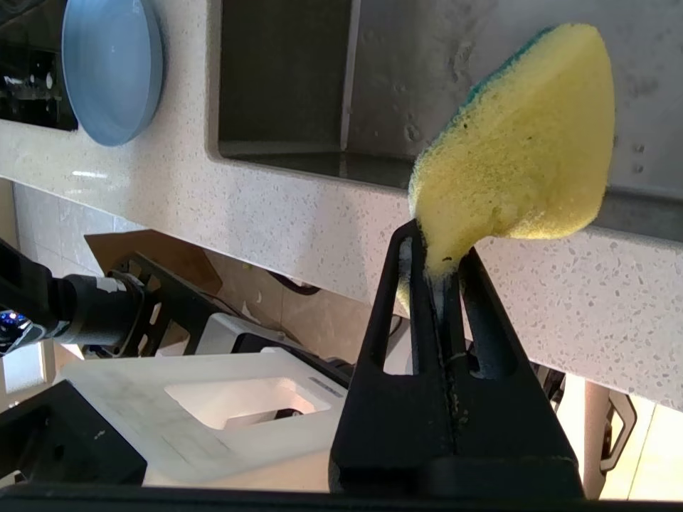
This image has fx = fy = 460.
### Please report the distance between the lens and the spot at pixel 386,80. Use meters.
0.600m

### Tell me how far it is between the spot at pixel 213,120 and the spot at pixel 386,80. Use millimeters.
232mm

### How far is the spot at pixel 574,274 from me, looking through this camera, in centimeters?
29.0cm

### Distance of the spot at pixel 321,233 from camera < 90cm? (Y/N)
Y

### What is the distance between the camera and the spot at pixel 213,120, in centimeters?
51.6cm

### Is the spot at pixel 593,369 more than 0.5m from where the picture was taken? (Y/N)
N

